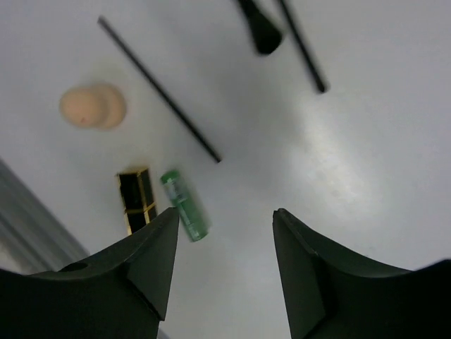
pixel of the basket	not in view
the green tube at pixel column 184, row 206 horizontal side vs hand	left
